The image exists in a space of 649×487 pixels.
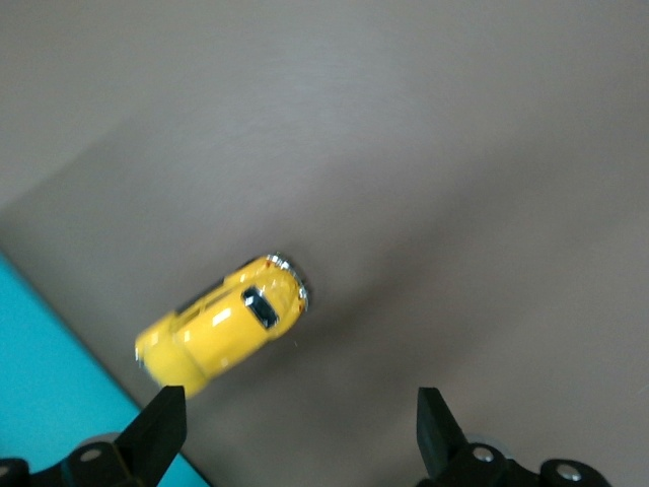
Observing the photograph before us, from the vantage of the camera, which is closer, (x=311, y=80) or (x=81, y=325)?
(x=311, y=80)

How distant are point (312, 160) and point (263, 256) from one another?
66 millimetres

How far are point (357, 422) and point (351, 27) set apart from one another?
9.74 inches

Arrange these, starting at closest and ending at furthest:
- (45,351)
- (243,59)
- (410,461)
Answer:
(243,59), (45,351), (410,461)

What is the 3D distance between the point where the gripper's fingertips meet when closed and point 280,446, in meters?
0.13

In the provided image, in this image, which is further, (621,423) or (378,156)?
(621,423)

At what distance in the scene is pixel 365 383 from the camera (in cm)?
26.1

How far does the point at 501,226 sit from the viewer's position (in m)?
0.24

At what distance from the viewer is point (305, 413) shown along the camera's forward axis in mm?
263

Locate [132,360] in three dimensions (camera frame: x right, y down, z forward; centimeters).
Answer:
(-12.6, 7.3, 25.2)

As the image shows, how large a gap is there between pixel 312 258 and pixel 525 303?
0.465 ft

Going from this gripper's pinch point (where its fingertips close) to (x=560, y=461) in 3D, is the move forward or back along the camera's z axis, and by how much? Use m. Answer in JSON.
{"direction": "back", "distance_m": 0.064}

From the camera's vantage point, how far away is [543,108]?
0.23 metres

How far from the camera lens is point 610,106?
9.21 inches

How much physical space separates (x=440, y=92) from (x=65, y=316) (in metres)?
0.27

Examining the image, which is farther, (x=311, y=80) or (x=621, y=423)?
(x=621, y=423)

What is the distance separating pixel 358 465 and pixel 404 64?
26.2 cm

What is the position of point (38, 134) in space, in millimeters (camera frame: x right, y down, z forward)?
(-168, -66, 226)

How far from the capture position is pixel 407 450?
27.1 centimetres

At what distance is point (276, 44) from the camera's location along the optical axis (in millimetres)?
222

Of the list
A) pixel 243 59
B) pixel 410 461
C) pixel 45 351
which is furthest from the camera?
pixel 410 461

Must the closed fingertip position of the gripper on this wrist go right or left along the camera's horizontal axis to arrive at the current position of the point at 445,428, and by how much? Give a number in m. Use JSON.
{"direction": "right", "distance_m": 0.046}

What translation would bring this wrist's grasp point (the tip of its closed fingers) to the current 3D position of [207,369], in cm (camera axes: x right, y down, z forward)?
(-5.7, 0.6, 5.4)

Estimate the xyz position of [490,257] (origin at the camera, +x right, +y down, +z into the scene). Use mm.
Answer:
(103, 6, 248)

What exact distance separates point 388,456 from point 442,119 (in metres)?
0.23

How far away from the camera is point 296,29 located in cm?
22.1

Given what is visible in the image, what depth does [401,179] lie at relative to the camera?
0.24 m
